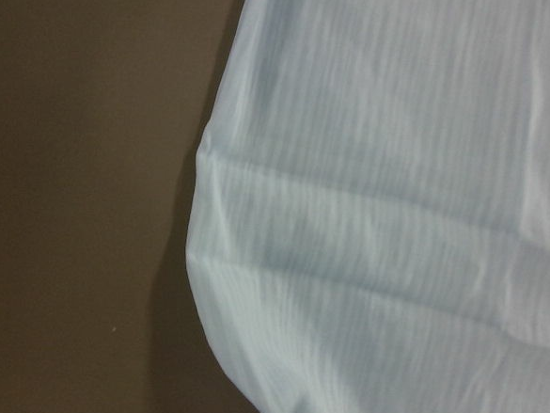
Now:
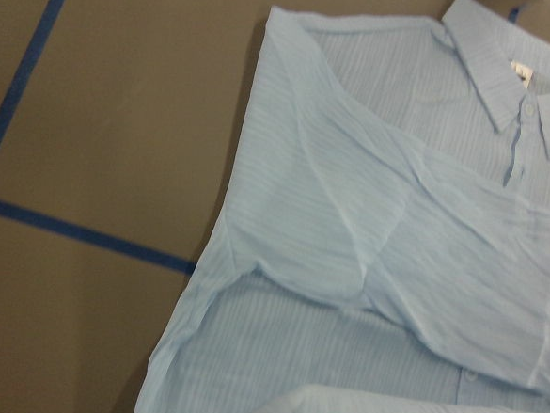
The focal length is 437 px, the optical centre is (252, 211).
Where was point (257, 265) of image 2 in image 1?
out of view
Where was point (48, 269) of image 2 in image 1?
out of view
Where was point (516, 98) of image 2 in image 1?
out of view
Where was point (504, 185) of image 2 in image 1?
out of view
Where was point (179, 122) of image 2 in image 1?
out of view
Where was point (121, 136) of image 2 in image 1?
out of view
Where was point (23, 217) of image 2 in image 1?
out of view
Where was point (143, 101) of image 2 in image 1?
out of view
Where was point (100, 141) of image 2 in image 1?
out of view
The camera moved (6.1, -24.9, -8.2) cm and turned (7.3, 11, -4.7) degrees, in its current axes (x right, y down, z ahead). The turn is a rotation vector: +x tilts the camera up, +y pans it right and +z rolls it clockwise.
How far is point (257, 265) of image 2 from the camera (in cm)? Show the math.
Match in image 1: out of view, so can't triangulate
Depth ≈ 33.5 cm
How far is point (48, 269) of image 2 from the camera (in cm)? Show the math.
Match in image 1: out of view, so can't triangulate
Depth ≈ 29.8 cm
